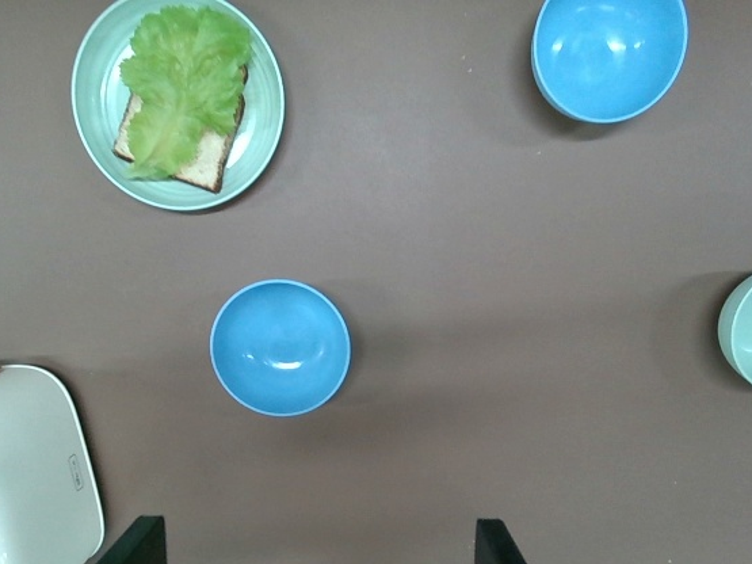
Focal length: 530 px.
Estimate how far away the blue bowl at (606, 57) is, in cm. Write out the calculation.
Real span ≈ 12.9 cm
Edge pixels: (533, 61), (682, 61)
Span in the image = 682 - 533 = 149 px
Depth = focal length · real span / span in the image = 530 · 12.9 / 149 = 45.9 cm
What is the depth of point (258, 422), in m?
0.574
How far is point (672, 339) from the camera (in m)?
0.556
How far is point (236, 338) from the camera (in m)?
0.528
